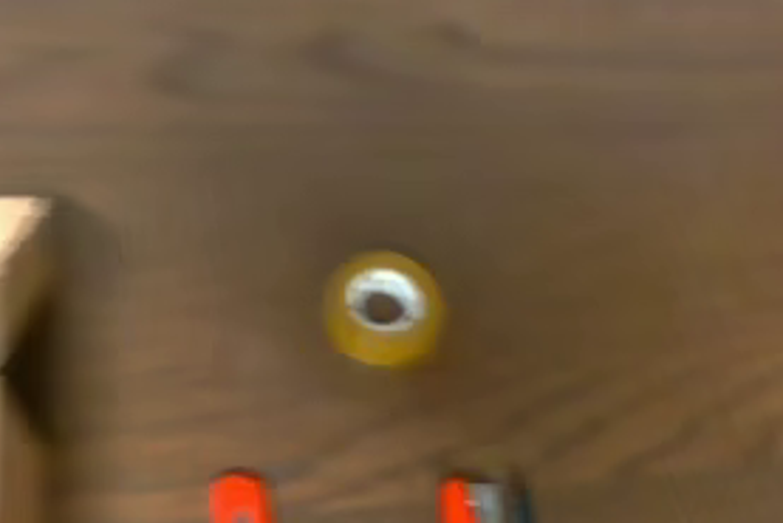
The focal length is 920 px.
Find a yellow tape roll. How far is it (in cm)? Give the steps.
Pixel: (385, 301)
Edge pixels: (326, 309), (445, 309)
Span in pixels = 445 - 326 = 119 px
Actual span: about 5.8 cm
Depth = focal length * actual span / span in pixels = 920 * 5.8 / 119 = 44.8 cm
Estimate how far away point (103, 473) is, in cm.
42.6
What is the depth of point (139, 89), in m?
0.522
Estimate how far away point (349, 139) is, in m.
0.511
